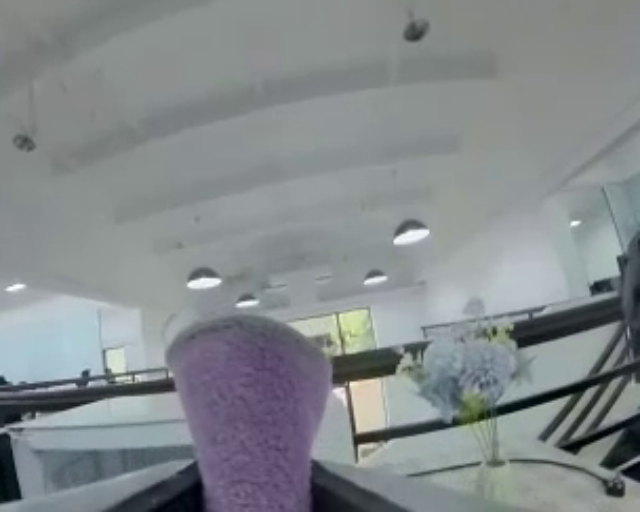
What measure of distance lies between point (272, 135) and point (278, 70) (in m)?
0.990

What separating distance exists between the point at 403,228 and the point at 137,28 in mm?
3830

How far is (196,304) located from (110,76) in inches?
209.54

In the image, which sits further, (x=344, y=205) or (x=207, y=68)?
(x=344, y=205)

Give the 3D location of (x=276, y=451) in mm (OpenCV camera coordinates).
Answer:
(-11, 57, 81)

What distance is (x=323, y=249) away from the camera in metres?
6.351

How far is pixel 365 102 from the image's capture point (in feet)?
12.240

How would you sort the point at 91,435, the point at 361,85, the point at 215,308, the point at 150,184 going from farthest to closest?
1. the point at 215,308
2. the point at 150,184
3. the point at 361,85
4. the point at 91,435

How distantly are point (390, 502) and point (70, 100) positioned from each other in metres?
3.746

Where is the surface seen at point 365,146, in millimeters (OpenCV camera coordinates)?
(656, -1537, 4494)

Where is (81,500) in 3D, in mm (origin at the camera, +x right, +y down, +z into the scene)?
(-59, 63, 51)

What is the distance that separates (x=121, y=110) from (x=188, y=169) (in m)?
1.329

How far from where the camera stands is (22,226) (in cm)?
330.0

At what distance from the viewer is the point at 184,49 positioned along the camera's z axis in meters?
2.480

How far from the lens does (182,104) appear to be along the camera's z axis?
3.090 meters

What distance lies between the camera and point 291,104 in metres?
3.526

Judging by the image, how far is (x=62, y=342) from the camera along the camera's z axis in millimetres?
4792

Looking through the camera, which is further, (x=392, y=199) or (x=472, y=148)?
(x=392, y=199)

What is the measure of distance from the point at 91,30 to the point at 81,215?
3.182m

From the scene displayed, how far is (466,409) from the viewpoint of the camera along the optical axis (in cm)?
29.6

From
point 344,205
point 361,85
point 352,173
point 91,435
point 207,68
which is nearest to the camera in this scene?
point 91,435

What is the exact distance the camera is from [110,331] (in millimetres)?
5163

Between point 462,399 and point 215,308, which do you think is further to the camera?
point 215,308
